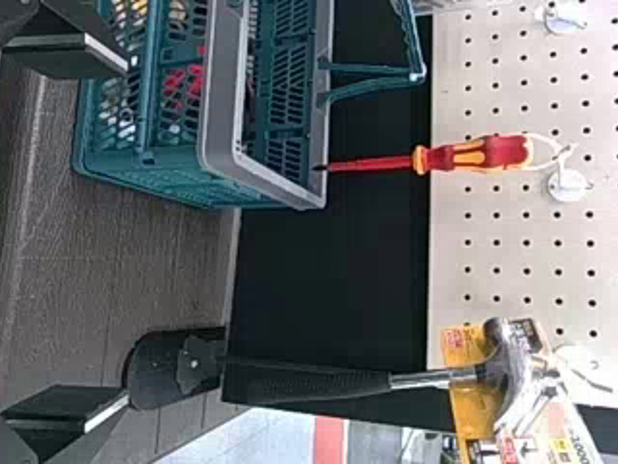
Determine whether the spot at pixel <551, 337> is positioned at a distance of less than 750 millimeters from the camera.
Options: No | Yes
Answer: Yes
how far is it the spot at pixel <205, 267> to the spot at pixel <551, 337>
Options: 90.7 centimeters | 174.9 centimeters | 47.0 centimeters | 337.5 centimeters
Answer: 47.0 centimeters
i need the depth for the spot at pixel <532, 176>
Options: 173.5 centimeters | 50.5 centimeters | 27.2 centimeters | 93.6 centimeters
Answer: 50.5 centimeters
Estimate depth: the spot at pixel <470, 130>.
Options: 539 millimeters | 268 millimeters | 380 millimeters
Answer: 539 millimeters
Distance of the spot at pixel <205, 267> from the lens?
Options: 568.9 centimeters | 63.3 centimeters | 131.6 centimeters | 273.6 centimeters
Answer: 63.3 centimeters
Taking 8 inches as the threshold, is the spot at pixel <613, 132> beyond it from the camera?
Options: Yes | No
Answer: Yes
